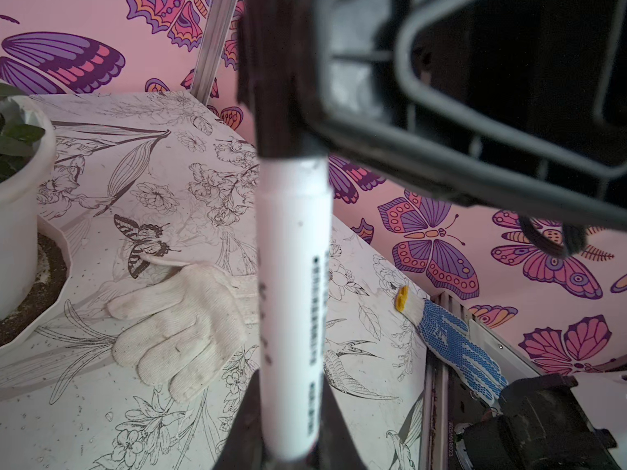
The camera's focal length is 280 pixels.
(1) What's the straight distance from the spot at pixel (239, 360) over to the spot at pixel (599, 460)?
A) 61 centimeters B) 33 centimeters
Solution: B) 33 centimeters
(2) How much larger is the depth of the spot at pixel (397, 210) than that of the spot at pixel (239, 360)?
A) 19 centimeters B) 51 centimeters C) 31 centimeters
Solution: C) 31 centimeters
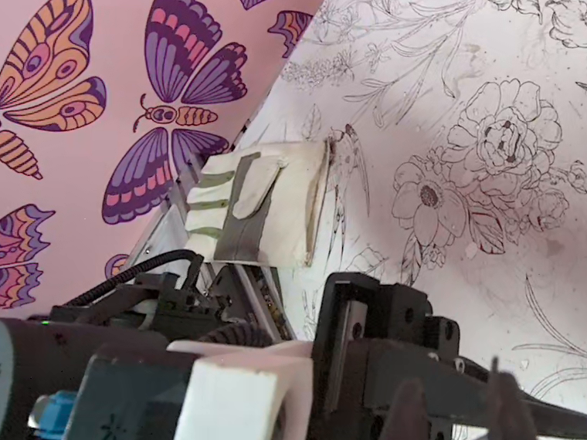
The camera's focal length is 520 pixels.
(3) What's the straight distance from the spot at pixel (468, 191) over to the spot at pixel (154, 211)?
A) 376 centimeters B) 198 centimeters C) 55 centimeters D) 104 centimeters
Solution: C) 55 centimeters
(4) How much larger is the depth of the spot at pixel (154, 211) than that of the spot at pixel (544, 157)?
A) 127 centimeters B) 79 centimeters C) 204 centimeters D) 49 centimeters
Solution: D) 49 centimeters
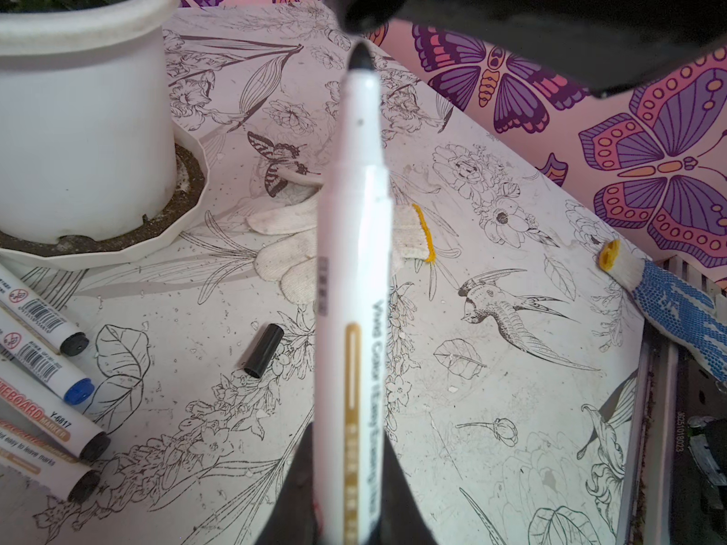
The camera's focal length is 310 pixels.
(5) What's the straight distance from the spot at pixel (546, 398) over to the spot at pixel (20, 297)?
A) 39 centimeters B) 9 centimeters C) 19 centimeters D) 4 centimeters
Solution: A) 39 centimeters
